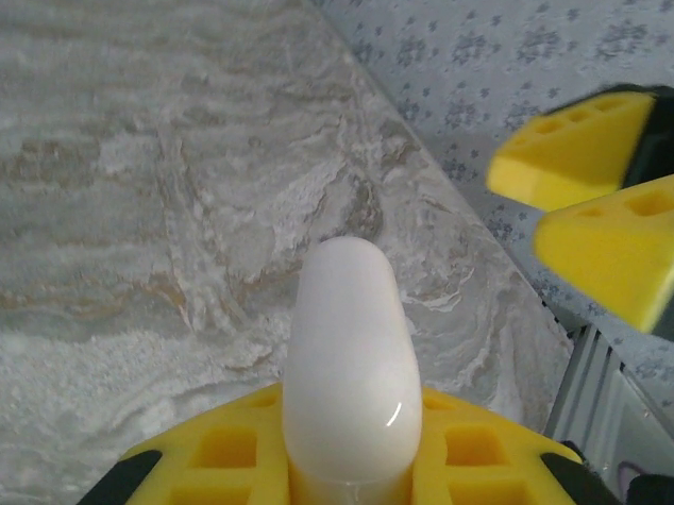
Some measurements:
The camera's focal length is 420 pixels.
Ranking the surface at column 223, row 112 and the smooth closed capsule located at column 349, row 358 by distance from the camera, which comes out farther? surface at column 223, row 112
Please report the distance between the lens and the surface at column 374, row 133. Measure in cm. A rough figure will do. 52
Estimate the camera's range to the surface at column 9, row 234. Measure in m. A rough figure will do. 0.27
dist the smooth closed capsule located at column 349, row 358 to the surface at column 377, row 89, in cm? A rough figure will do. 56
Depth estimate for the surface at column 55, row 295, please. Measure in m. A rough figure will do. 0.27
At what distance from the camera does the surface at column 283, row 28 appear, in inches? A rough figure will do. 20
